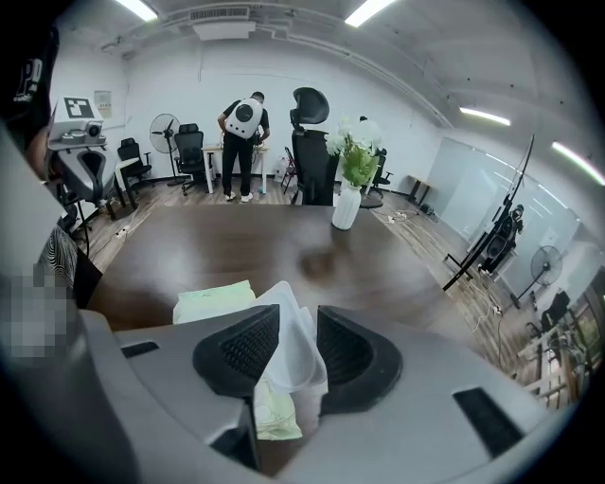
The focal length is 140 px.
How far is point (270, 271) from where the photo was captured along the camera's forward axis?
10.34 inches

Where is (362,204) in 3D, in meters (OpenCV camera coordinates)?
(0.368, -0.232, 0.826)

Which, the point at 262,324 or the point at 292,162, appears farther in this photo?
the point at 292,162

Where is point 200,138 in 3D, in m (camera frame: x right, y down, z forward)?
(-1.822, -1.829, 1.859)

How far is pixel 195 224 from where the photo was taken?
32.6 centimetres

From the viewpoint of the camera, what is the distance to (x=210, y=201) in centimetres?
190.7

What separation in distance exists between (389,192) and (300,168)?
4107mm

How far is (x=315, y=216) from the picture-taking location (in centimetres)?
44.6

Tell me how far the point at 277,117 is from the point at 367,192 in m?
2.780

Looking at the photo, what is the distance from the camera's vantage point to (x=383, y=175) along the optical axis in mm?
3428

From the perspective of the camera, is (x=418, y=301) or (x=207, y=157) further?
(x=207, y=157)

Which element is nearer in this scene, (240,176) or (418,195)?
(240,176)

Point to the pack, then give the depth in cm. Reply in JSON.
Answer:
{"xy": [213, 301], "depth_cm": 15.0}

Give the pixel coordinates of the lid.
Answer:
[289, 336]

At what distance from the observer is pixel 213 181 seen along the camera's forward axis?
2.500m

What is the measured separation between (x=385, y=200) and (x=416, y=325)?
12.469ft

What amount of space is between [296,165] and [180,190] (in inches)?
98.76

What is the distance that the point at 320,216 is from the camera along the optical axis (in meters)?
0.451

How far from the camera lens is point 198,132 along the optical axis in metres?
1.774
